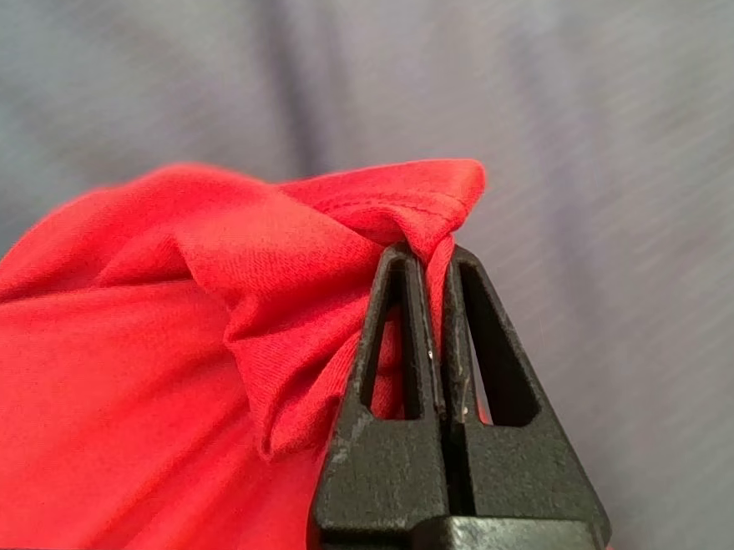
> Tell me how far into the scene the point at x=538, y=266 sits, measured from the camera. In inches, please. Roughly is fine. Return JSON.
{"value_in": 8}
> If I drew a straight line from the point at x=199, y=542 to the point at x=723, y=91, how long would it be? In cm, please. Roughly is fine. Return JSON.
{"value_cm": 29}
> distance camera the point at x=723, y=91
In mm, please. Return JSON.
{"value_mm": 249}
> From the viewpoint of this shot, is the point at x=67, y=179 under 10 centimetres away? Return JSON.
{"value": false}
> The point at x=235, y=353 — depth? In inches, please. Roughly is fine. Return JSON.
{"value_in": 6}
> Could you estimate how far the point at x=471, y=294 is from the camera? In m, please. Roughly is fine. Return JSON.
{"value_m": 0.11}
